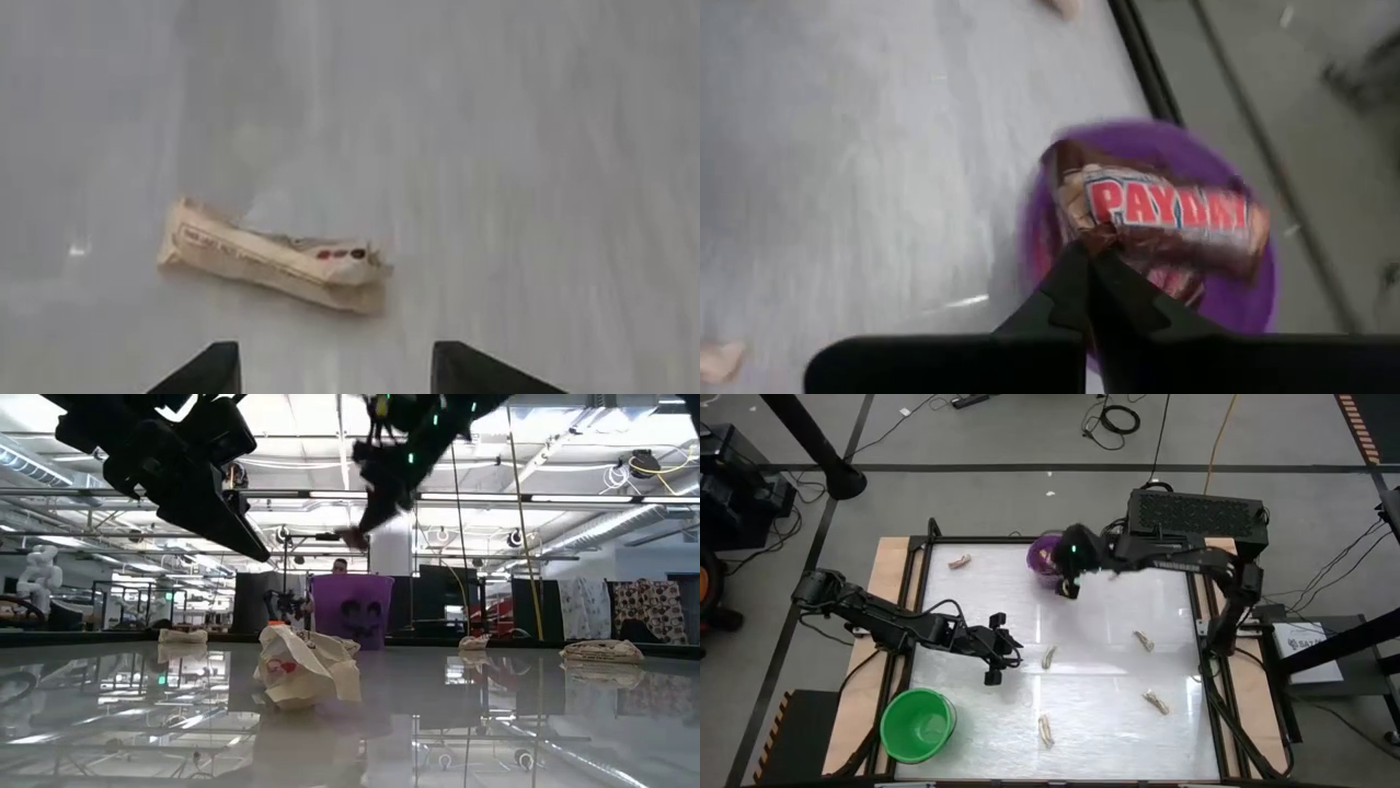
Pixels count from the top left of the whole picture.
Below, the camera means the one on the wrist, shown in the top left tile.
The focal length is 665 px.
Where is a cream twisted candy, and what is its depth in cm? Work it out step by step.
Pixel: (272, 260)
Endpoints: (164, 229), (384, 284)
Span in the image = sqrt((384 - 164)^2 + (284 - 229)^2) = 227 px
Actual span ≈ 7.2 cm
Distance from the camera = focal length * actual span / span in the image = 665 * 7.2 / 227 = 21.1 cm
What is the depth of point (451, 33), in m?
0.262
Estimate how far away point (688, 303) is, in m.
0.202
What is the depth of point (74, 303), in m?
0.219
